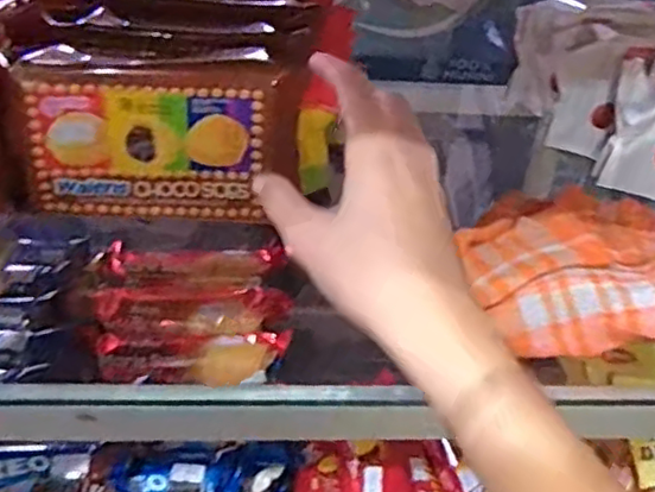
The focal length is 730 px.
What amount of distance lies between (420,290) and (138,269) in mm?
503

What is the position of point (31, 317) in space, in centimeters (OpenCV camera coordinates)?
(-25.5, 6.2, 65.0)

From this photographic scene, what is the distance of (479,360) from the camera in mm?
267

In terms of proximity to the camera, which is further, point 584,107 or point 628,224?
point 584,107

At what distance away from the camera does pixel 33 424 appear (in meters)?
0.338

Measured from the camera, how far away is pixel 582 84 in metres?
0.515

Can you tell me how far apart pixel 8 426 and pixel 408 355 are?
0.606 ft

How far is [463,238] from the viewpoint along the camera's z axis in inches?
14.96

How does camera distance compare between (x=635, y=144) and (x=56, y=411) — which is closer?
(x=56, y=411)

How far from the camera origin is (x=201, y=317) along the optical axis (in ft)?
2.179

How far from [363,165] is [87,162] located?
0.191 m

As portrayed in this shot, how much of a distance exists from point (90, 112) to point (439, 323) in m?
0.238

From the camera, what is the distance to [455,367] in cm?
26.9

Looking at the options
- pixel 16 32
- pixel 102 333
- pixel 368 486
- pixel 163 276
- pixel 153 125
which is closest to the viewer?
pixel 153 125

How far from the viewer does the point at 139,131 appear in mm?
411

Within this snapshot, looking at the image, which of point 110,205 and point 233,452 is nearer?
point 110,205

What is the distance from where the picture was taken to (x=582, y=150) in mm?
534

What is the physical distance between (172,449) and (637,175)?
14.59 inches

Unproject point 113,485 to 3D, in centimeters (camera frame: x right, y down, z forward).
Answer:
(-13.7, 15.4, 48.3)

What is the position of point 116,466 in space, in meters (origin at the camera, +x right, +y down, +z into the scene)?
(-0.136, 0.142, 0.485)

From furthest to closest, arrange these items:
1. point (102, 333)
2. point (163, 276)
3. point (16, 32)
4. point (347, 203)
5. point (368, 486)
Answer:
point (163, 276) → point (102, 333) → point (368, 486) → point (16, 32) → point (347, 203)

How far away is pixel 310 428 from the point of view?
0.338 metres

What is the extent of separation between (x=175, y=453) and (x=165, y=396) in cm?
21.0
